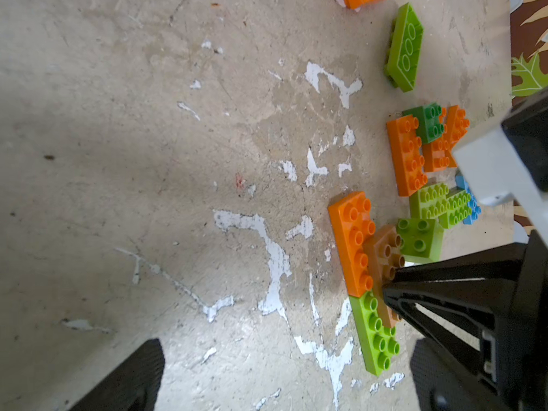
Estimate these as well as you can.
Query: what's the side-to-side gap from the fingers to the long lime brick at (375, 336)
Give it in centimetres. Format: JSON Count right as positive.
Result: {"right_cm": 6.2}
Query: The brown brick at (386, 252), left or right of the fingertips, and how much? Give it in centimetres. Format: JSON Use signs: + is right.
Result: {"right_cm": 6.9}
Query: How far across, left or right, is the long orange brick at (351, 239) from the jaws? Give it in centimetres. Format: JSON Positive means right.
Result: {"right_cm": 4.1}
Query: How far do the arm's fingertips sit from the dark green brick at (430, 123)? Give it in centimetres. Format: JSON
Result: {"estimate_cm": 23.3}
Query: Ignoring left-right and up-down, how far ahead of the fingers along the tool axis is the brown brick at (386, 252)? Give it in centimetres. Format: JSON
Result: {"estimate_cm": 9.8}
